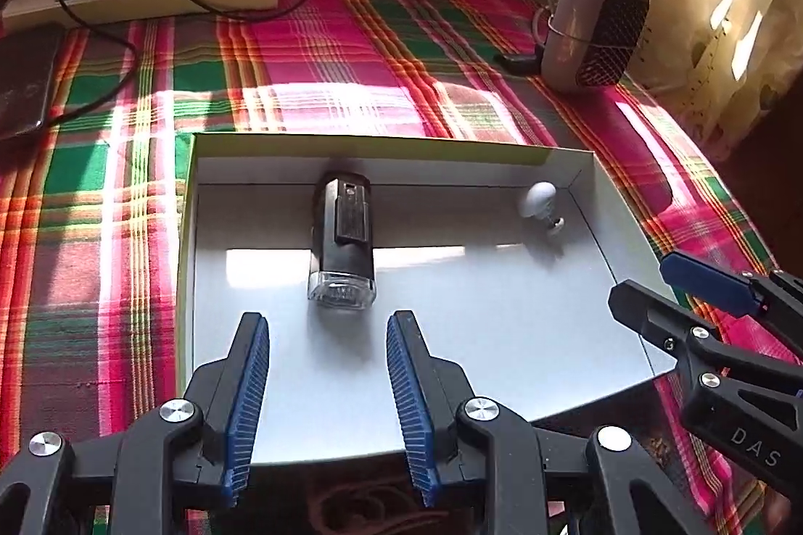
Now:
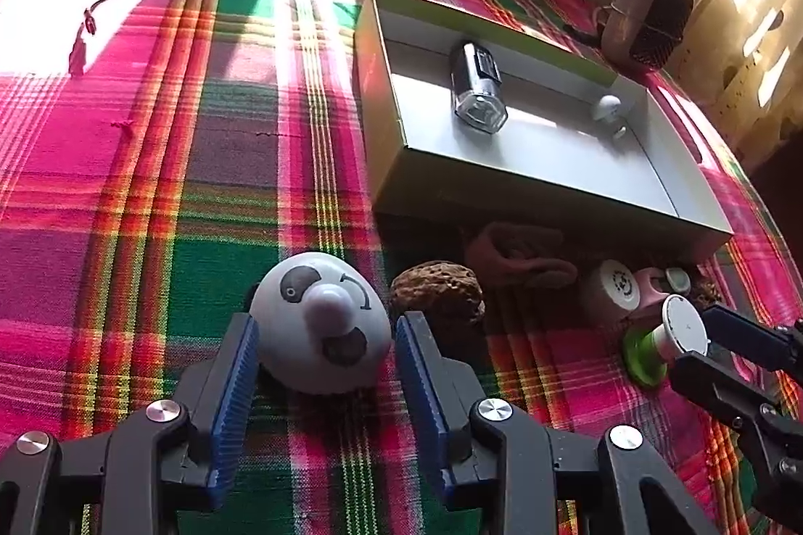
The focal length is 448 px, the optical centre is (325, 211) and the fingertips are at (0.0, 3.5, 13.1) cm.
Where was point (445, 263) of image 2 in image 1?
out of view
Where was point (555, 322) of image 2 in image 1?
out of view
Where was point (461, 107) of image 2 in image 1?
[316, 291]
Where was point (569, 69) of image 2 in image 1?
[485, 160]
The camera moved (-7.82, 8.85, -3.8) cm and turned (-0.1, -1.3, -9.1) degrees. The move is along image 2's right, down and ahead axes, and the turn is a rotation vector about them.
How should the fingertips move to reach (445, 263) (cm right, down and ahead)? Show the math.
In image 1: out of view, so can't triangulate
Depth ≈ 14.0 cm
Right of the camera ≈ 3.9 cm
Down from the camera ≈ 1.7 cm
From the fingertips = (right, down, depth) − fingertips = (3.9, 1.7, 14.0) − (0.0, 3.5, 13.1) = (3.9, -1.8, 0.9) cm
Between the fingers? maybe
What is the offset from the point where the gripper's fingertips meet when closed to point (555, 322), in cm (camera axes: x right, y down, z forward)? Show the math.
In image 1: out of view, so can't triangulate
Depth ≈ 16.7 cm
Right of the camera ≈ 9.7 cm
Down from the camera ≈ 4.7 cm
From the fingertips = (right, down, depth) − fingertips = (9.7, 4.7, 16.7) − (0.0, 3.5, 13.1) = (9.7, 1.2, 3.6) cm
Between the fingers? no
